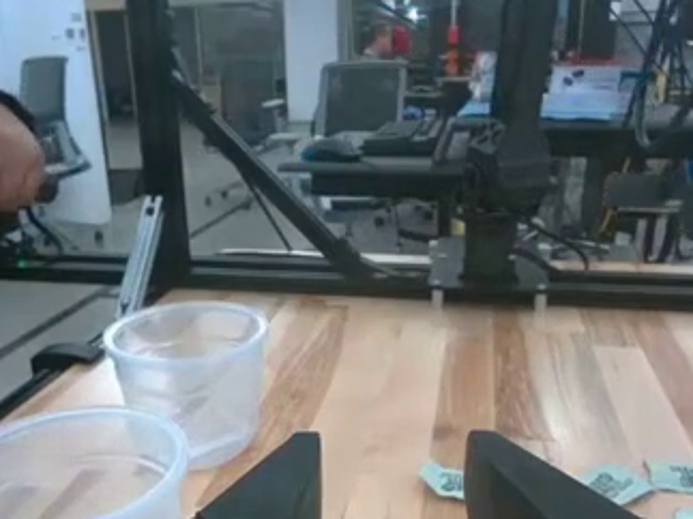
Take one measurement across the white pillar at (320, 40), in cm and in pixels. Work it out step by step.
Actual size ≈ 30.8 cm
Edge pixels: (286, 40), (340, 40)
Size in pixels = 340 - 286 = 54 px
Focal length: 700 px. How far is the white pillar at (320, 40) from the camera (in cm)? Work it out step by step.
Distance from the camera = focal length * actual size / size in pixels = 700 * 30.8 / 54 = 399.3 cm
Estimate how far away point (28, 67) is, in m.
3.63
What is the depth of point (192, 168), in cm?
85.2
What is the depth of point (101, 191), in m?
3.96
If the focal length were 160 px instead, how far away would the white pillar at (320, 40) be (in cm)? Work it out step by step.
Distance from the camera = focal length * actual size / size in pixels = 160 * 30.8 / 54 = 91.3 cm
